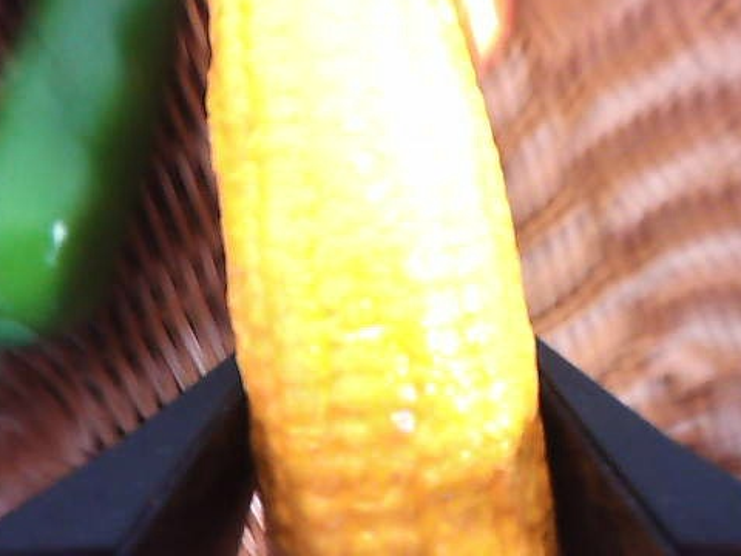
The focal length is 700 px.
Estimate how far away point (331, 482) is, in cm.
8.1
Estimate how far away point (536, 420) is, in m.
0.092
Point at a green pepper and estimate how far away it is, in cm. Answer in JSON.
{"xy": [53, 170], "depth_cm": 13.5}
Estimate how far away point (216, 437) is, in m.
0.092
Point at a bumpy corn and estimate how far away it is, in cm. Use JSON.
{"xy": [371, 249], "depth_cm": 8.4}
